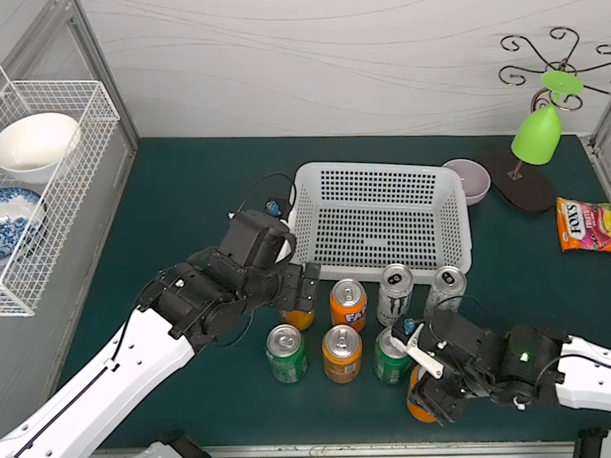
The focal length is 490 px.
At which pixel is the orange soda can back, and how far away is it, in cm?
(343, 344), 78.9 cm
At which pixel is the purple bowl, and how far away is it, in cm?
(476, 178), 112.1 cm
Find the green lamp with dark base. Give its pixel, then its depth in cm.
(529, 186), 114.0 cm
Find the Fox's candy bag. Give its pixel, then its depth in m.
(582, 226), 1.046 m
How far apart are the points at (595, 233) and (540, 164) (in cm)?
20.6
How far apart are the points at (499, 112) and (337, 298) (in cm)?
66.6
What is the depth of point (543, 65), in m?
0.936
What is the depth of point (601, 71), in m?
0.920
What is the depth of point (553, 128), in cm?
94.5
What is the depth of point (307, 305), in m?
0.673
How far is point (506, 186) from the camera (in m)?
1.143
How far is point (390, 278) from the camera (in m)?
0.831
